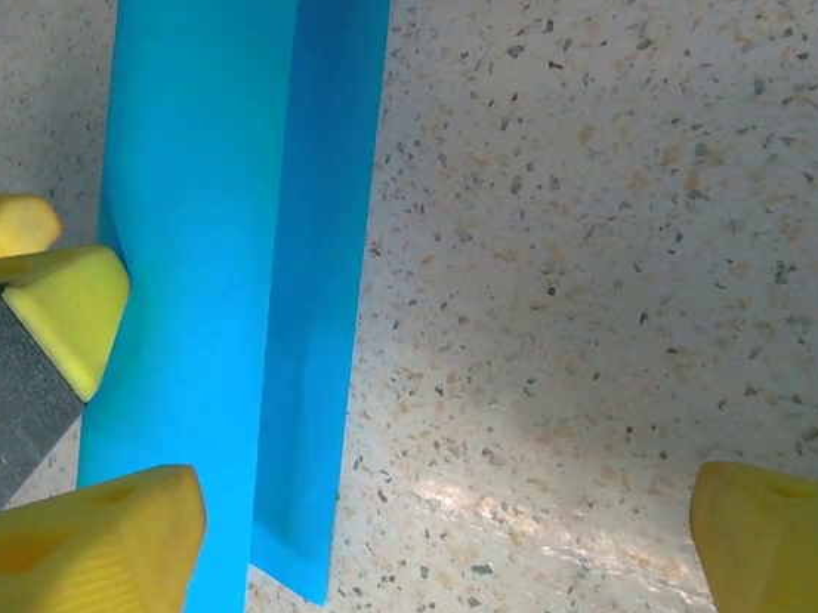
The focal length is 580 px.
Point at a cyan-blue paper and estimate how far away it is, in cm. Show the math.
Pixel: (249, 68)
Opposite edges: (123, 259), (358, 282)
Apparent span = sqrt((358 - 123)^2 + (282 - 259)^2) = 236 px
Physical span ≈ 6.6 cm
Distance from the camera = focal length * physical span / apparent span = 580 * 6.6 / 236 = 16.2 cm
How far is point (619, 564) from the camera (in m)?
0.13
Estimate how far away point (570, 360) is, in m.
0.14
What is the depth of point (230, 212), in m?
0.15
